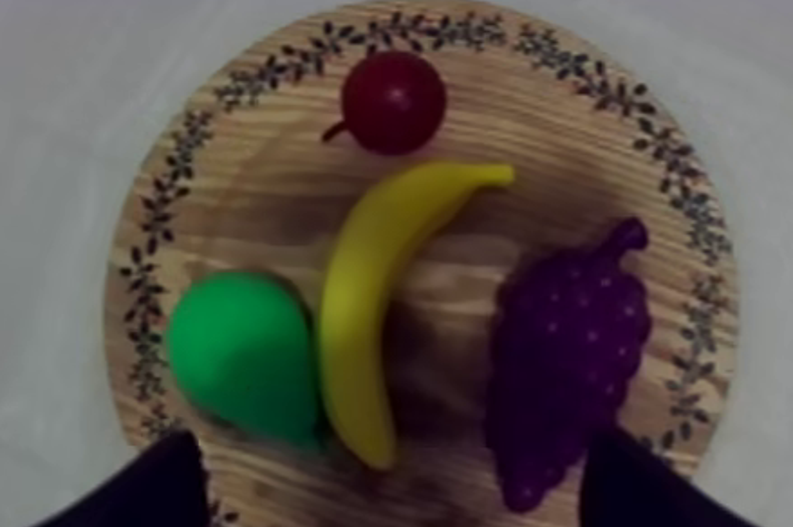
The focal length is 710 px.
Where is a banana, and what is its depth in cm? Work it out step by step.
Location: (407, 206)
Endpoints: (334, 425), (444, 162)
Size in the image = √((444 − 334)² + (425 − 162)²) = 285 px
Physical size ≈ 12.5 cm
Depth = focal length × physical size ÷ size in the image = 710 × 12.5 ÷ 285 = 31.1 cm
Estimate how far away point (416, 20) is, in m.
0.326
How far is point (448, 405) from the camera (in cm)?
32.4
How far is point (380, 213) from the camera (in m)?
0.298
